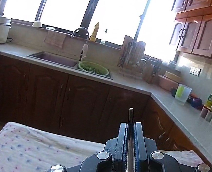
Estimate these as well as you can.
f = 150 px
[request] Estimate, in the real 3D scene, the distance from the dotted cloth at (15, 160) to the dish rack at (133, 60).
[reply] Best guess: 1409 millimeters.
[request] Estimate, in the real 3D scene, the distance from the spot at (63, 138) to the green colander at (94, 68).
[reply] Best guess: 1020 millimeters.
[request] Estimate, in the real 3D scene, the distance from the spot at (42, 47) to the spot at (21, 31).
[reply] Best guess: 390 millimeters.
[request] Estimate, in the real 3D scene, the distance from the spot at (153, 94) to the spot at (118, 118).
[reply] Best guess: 380 millimeters.
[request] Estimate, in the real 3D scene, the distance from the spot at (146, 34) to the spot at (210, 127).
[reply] Best guess: 1446 millimeters.
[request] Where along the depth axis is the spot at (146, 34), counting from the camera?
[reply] I'd estimate 1850 millimeters.
